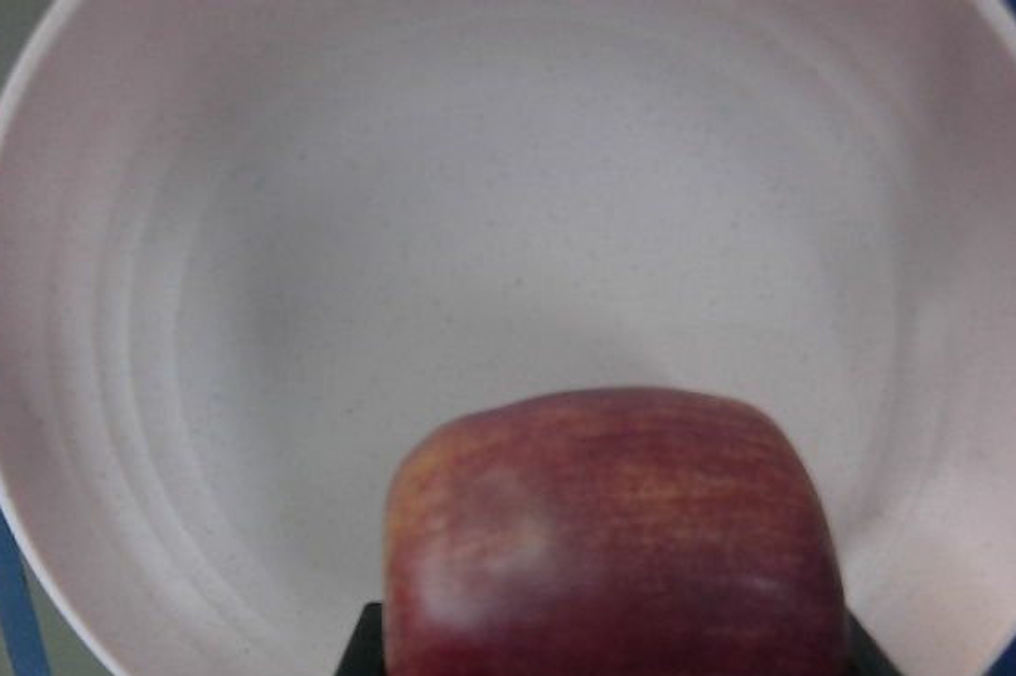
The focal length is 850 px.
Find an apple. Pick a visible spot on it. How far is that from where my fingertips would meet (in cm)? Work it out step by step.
Where the fingertips would meet: pixel (603, 639), depth ~ 15.9 cm
Apple: pixel (618, 613), depth ~ 11.3 cm
Forward = object depth - fingertip depth = 11.3 - 15.9 = -4.6 cm
Right of the fingertips ~ -0.1 cm
Down from the fingertips ~ -1.5 cm
Total distance = sqrt(forward**2 + right**2 + down**2) = sqrt((-4.6)**2 + (-0.1)**2 + (-1.5)**2) = 4.8 cm
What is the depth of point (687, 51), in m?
0.138
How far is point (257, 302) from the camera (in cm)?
16.3
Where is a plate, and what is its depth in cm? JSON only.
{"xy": [286, 235], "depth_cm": 15.8}
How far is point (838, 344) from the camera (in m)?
0.160
